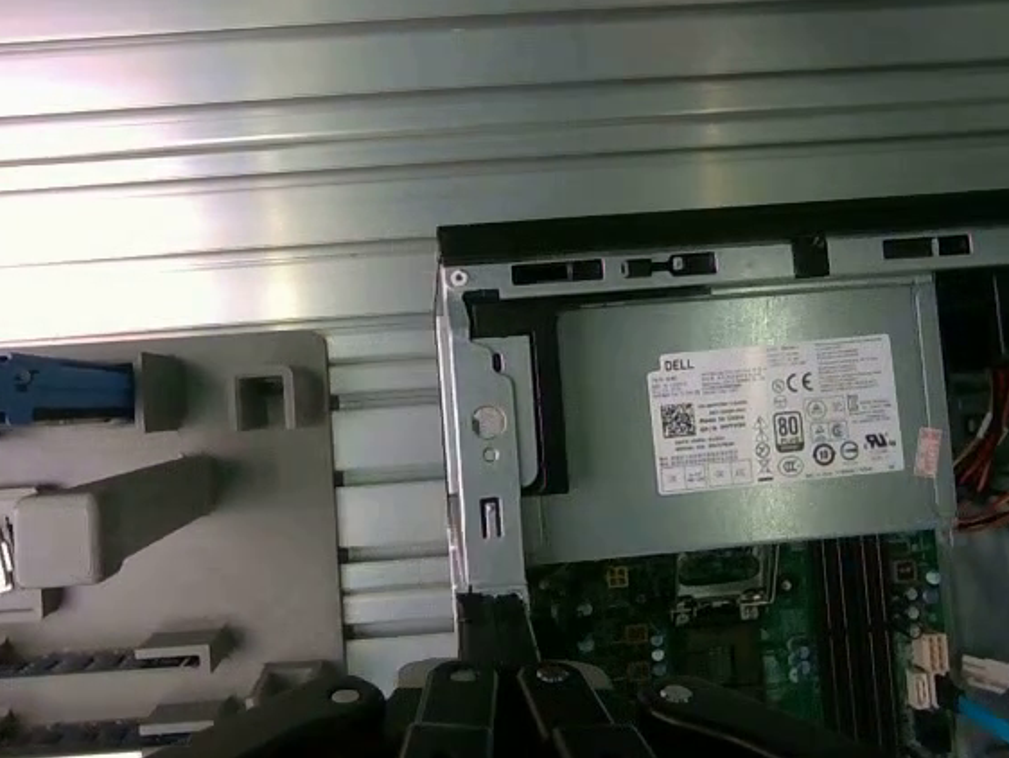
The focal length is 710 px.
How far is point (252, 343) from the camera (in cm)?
36.7
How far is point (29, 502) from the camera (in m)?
0.224
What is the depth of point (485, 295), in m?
0.207
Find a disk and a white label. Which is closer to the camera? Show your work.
Disk: pixel (35, 388), depth ≈ 24.9 cm
White label: pixel (738, 426), depth ≈ 21.7 cm
Comparison: 21.7 < 24.9
Closer: white label
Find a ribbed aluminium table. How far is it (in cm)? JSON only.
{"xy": [417, 94], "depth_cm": 37.9}
